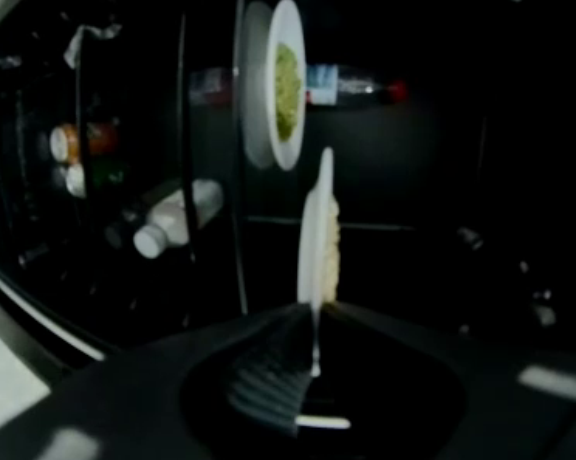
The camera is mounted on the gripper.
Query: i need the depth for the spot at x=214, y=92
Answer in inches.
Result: 12.4in.
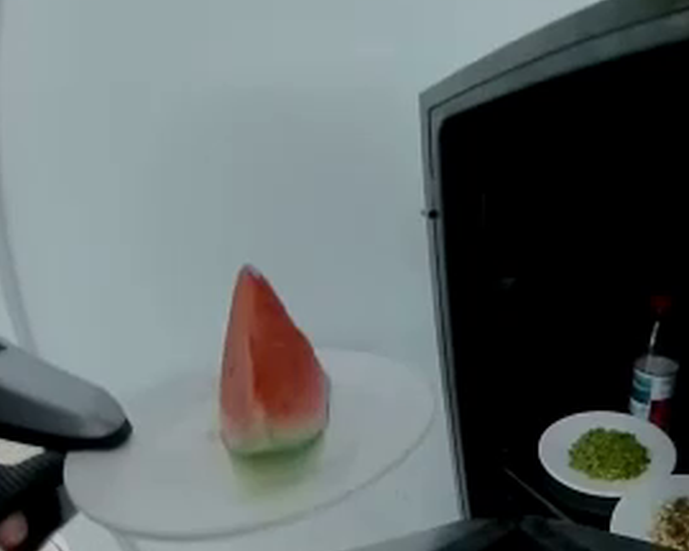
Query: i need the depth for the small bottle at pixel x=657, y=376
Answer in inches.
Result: 13.9in.
